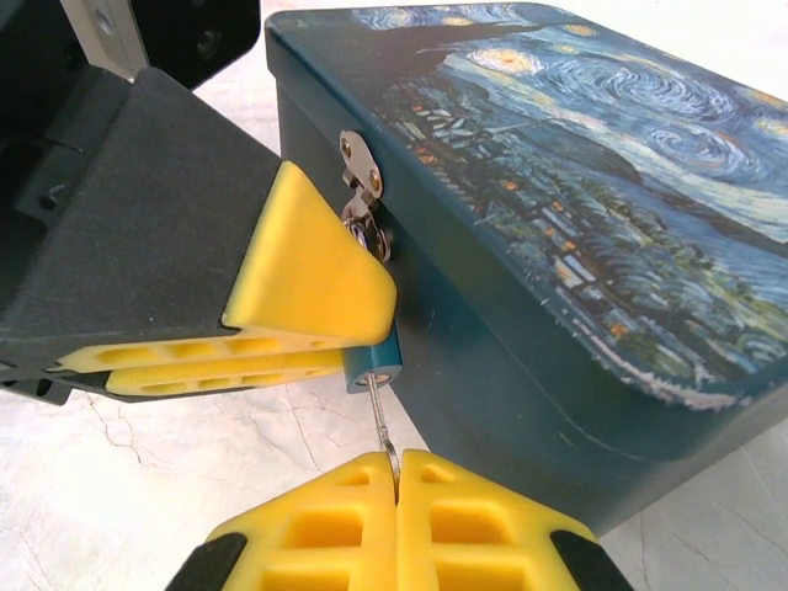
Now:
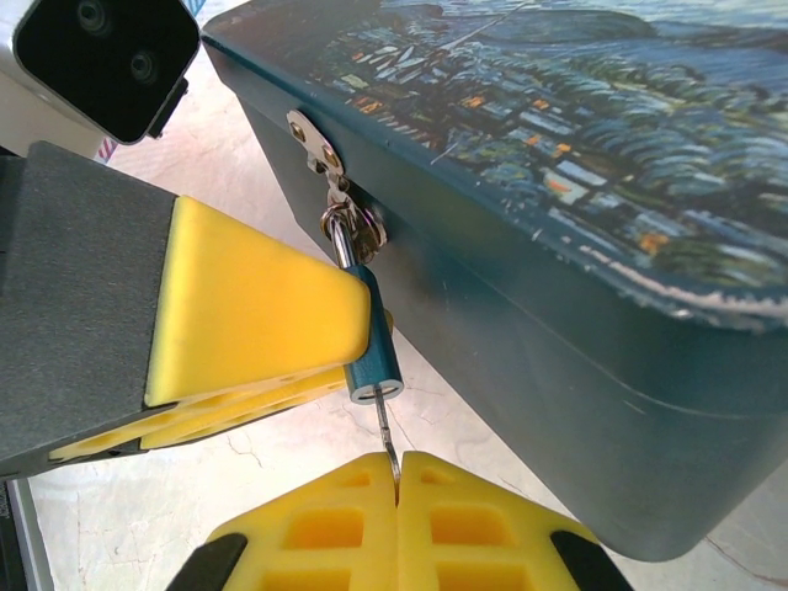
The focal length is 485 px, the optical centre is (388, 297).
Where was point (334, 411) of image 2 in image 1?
[238, 418]
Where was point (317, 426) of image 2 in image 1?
[215, 430]
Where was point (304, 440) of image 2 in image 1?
[198, 442]
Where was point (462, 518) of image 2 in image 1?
moved
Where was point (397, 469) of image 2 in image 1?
moved
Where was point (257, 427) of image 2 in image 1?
[145, 421]
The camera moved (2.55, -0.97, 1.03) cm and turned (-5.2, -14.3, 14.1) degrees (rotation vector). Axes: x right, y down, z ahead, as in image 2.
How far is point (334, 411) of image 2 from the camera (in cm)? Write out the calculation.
Match in image 1: (238, 418)
Lens distortion: small
With the camera's turn undone = (238, 418) rotated by (5.2, 14.3, -14.1) degrees = (391, 385)
Disparity in x = 391 − 334 = 57 px
Pixels from centre = 391 − 388 = 3 px
Depth = (focal length × move right − pixels from centre × move ahead) ÷ disparity = (485 × 2.55 − 3 × 1.03) ÷ 57 = (1236.75 − 3.09) ÷ 57 = 1233.66 ÷ 57 = 21.6 cm
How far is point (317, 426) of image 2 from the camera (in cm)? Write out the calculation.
Match in image 1: (215, 430)
Lens distortion: small
With the camera's turn undone = (215, 430) rotated by (5.2, 14.3, -14.1) degrees = (373, 400)
Disparity in x = 373 − 317 = 56 px
Pixels from centre = 373 − 388 = -15 px
Depth = (focal length × move right − pixels from centre × move ahead) ÷ disparity = (485 × 2.55 − (-15) × 1.03) ÷ 56 = (1236.75 − (-15.45)) ÷ 56 = 1252.2 ÷ 56 = 22.4 cm
